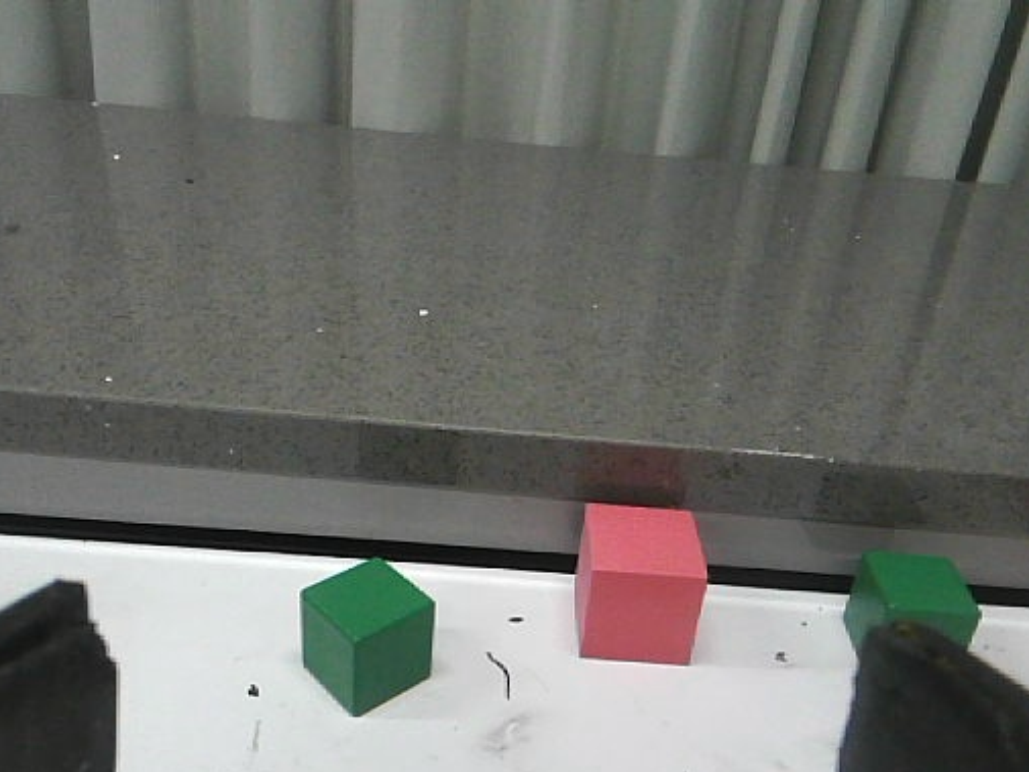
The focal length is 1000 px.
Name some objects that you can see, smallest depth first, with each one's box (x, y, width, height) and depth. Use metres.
- green block: [302, 558, 132, 157]; 0.465 m
- red block: [575, 503, 132, 161]; 0.505 m
- green block: [844, 550, 136, 102]; 0.527 m

